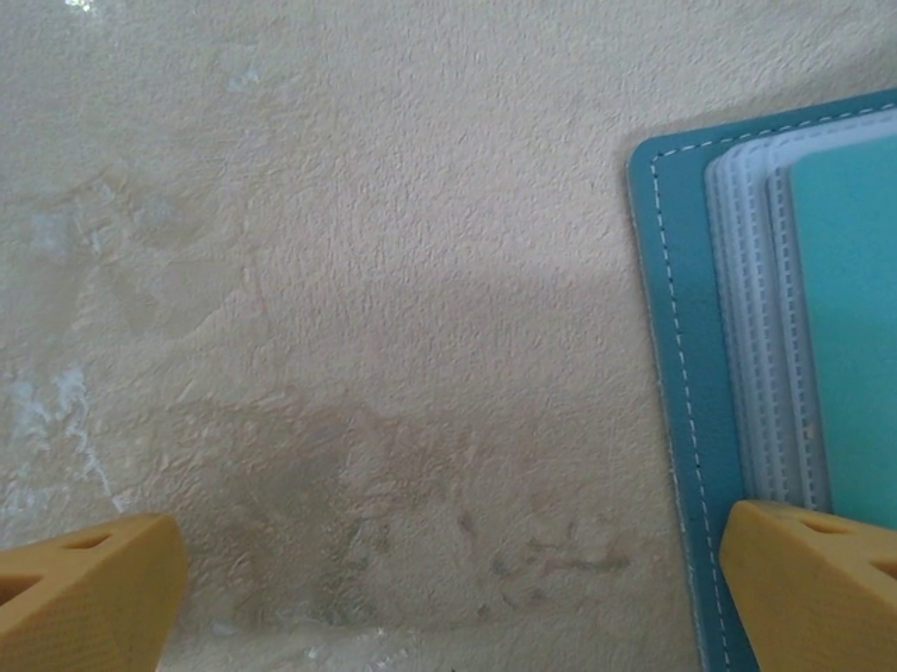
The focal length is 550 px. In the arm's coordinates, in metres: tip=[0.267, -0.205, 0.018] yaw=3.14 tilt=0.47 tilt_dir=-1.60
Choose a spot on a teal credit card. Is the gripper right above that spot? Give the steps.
Teal credit card: pixel (843, 188)
Going straight down, the gripper lands at: (447, 524)
Gap right in the picture ≈ 0.061 m
Gap up in the picture ≈ 0.057 m
Picture right, in the arm's axes = (cos(yaw), sin(yaw)) = (cos(3.14), sin(3.14)) = (-1.000, 0.002)
Picture up, in the arm's axes = (-sin(yaw), cos(yaw)) = (-0.002, -1.000)
Move = gap right × picture right + gap up × picture up = 0.061 × (-1.000, 0.002) + 0.057 × (-0.002, -1.000) = (-0.061, -0.057) m
Goal = tip + move = (0.267, -0.205) + (-0.061, -0.057) = (0.206, -0.262) m
Distance to move = √((-0.061)² + (-0.057)²) = 0.083 m
Lined up (within 0.02 m)? 0.083 ≥ 0.02, so no
